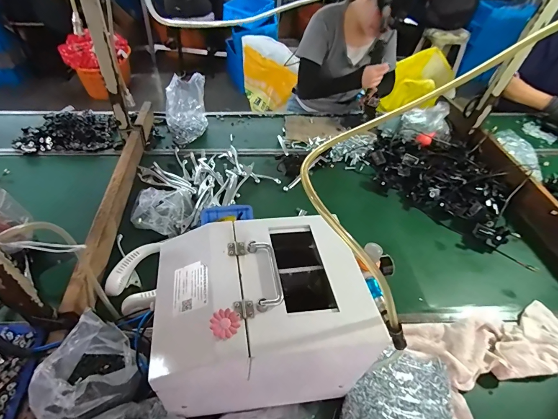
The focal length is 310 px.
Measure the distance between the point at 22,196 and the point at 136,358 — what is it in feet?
2.659

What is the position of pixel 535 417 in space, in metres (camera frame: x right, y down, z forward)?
(0.464, 0.380, 0.631)

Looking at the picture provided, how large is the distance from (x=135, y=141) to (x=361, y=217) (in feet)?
2.378

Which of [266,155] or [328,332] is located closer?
[328,332]

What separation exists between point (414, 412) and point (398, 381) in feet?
0.163

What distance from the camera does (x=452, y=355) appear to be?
665 mm

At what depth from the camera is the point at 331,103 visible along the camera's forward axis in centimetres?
137.1

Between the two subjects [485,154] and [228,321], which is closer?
[228,321]

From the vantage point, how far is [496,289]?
819 millimetres

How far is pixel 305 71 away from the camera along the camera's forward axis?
127.7cm

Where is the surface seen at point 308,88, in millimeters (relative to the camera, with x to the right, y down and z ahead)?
(113, -495, 1300)

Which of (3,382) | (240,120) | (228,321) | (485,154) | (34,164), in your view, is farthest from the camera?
(240,120)

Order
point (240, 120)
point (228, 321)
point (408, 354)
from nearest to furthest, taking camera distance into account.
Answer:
1. point (228, 321)
2. point (408, 354)
3. point (240, 120)

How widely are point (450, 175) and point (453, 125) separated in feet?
1.136

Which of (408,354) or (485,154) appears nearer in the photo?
(408,354)

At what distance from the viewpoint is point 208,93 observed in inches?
82.24

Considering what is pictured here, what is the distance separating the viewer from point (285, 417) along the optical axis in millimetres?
562

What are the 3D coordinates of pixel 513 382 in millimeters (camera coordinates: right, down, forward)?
(452, 338, 670)

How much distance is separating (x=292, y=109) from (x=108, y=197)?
971 mm

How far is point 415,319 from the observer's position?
726mm

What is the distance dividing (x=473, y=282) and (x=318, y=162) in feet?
1.758

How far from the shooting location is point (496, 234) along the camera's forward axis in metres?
0.891

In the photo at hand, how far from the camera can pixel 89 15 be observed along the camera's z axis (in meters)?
0.741
